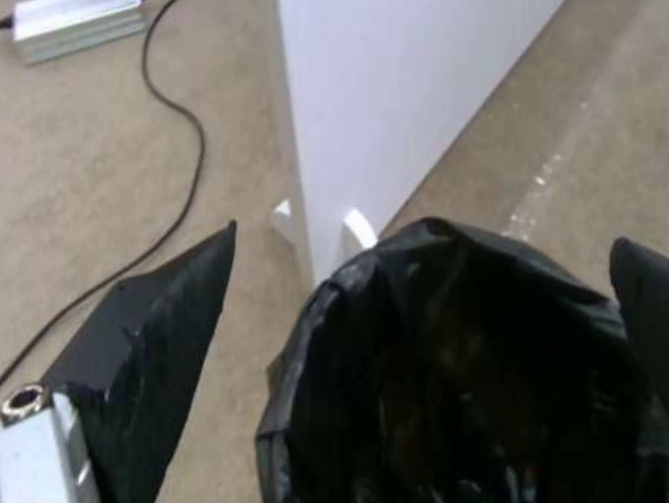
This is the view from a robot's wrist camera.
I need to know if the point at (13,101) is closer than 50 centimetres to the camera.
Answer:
No.
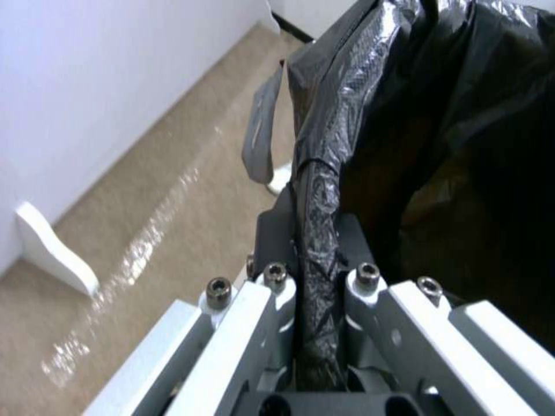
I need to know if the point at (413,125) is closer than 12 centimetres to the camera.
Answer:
No.
